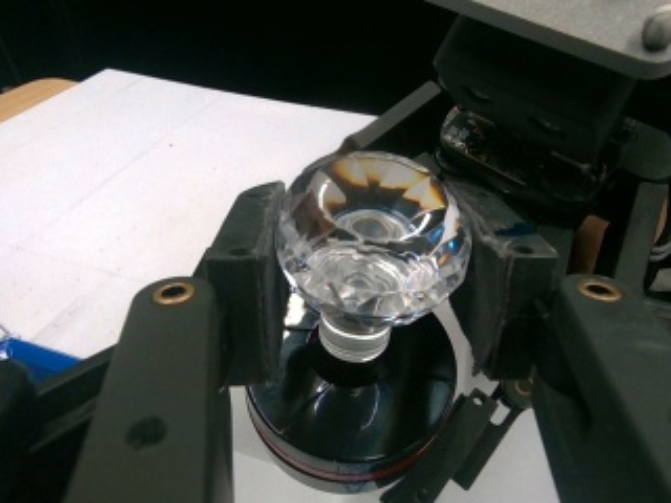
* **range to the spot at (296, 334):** 0.112 m.
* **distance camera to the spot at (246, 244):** 0.078 m.
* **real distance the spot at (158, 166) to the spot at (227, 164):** 0.055 m.
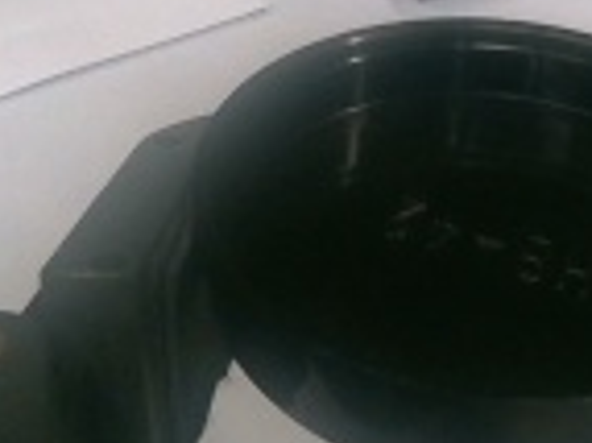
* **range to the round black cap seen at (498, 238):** 0.108 m.
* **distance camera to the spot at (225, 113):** 0.102 m.
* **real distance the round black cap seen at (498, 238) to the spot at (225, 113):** 0.036 m.
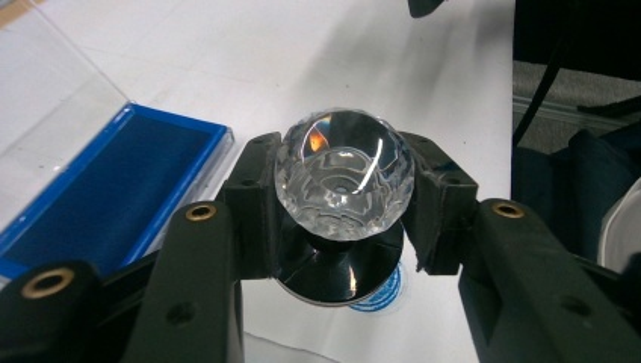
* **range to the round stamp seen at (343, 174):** 0.076 m.
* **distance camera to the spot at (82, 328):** 0.050 m.
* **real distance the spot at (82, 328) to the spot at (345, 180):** 0.054 m.
